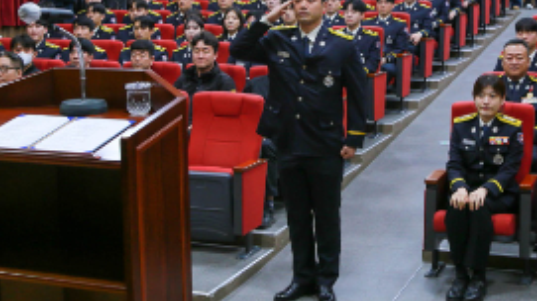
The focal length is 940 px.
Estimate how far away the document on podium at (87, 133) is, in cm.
237.9
